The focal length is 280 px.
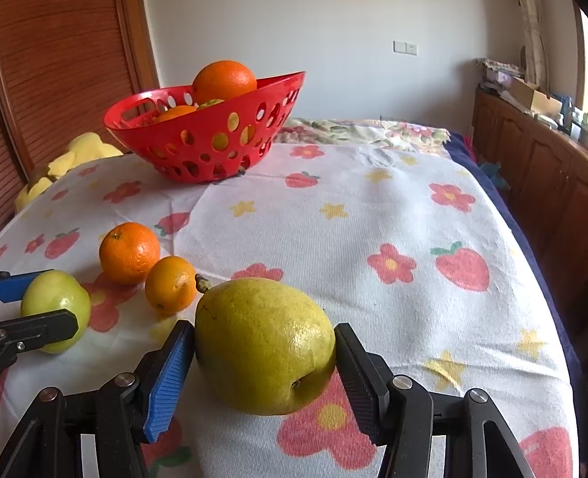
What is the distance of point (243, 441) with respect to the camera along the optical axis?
0.099m

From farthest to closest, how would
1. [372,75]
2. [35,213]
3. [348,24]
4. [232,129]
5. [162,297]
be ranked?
[372,75] > [348,24] > [35,213] > [232,129] > [162,297]

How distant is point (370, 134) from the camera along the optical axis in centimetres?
114.5

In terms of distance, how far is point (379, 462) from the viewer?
0.089 m

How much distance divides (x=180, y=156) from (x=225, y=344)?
0.202m

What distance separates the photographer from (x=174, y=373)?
8.2 centimetres

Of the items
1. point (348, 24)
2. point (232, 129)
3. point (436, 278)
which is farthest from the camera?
point (348, 24)

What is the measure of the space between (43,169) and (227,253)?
696mm

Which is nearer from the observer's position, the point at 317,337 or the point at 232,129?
the point at 317,337

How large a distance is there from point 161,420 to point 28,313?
4.73 inches

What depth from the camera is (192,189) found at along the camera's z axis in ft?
0.922

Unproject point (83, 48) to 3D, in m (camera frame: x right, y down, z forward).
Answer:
(-0.789, -0.781, 0.653)

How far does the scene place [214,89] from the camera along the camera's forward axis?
0.291 meters

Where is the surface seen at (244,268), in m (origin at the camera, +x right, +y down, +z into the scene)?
(-0.033, 0.020, 0.186)

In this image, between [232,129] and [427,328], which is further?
[232,129]

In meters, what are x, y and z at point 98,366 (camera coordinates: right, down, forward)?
(-0.115, 0.076, 0.122)

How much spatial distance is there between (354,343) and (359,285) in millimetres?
76

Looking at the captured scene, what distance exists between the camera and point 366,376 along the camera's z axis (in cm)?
7.8

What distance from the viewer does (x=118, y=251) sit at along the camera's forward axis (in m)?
0.154

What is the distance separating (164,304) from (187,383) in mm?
47

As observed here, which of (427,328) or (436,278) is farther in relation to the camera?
(436,278)

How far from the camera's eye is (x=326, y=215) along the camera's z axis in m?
0.231

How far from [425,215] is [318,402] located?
0.596ft
